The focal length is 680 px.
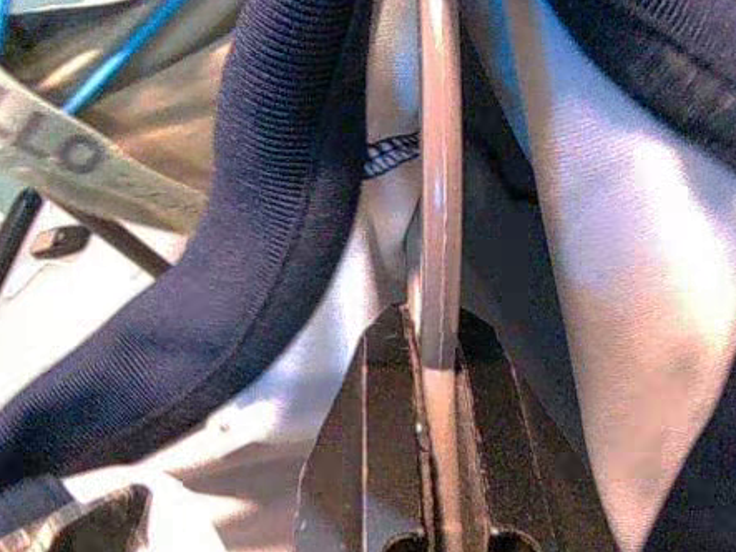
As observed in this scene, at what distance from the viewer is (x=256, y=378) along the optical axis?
0.11 metres

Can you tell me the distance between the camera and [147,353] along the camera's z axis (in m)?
0.12

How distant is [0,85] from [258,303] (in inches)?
9.23

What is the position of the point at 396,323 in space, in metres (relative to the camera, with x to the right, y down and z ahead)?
(0.004, 0.006, 0.091)

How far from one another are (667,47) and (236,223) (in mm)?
71

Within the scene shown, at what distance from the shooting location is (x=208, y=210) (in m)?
0.11

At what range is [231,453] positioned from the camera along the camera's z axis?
0.383ft

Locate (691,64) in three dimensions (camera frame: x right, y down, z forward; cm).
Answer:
(4.8, -3.1, 9.7)

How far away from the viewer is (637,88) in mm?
101

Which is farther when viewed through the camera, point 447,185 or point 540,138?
point 540,138

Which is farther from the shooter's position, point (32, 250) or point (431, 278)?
point (32, 250)

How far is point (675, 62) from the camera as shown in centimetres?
9.7

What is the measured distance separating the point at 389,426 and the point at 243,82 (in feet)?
0.17

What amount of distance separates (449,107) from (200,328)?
61 mm

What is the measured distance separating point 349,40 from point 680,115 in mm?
52

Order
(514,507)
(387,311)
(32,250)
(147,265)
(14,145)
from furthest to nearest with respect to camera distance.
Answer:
1. (32,250)
2. (147,265)
3. (14,145)
4. (387,311)
5. (514,507)

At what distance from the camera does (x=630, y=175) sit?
10.7 centimetres

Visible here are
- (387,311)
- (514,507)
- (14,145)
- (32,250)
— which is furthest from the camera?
(32,250)

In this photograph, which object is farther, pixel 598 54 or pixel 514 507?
pixel 598 54

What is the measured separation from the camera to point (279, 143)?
99 mm

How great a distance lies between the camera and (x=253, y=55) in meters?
0.09

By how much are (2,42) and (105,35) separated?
0.04 metres

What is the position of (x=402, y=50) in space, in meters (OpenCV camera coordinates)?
(0.005, -0.032, 0.095)
